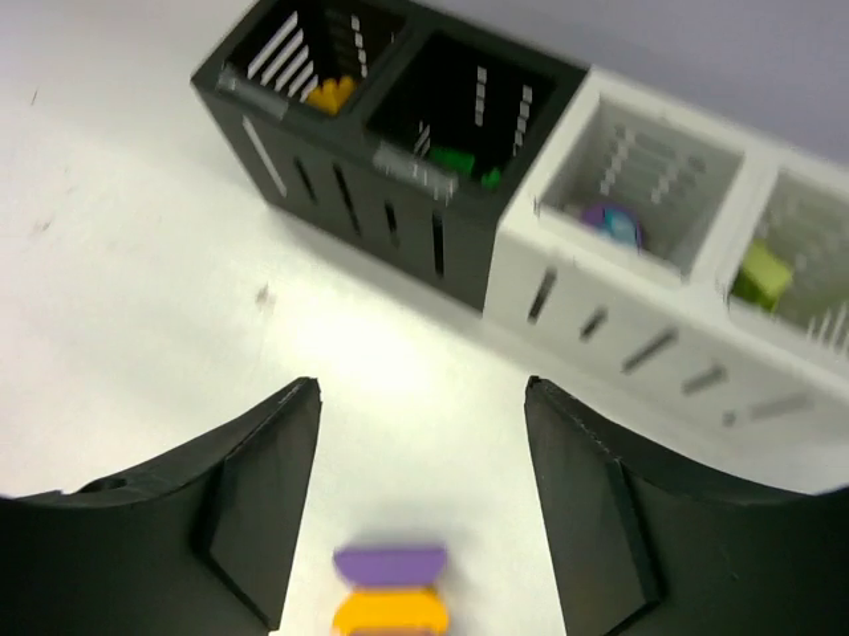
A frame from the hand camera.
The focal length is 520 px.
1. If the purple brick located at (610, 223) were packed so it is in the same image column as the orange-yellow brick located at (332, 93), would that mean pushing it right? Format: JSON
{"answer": "no"}
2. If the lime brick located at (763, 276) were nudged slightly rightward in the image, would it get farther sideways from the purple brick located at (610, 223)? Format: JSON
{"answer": "yes"}
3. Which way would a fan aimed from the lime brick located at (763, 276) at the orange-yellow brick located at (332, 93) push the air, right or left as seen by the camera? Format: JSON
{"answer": "left"}
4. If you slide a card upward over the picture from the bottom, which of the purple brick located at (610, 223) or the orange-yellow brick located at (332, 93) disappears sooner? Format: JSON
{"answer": "the purple brick"}
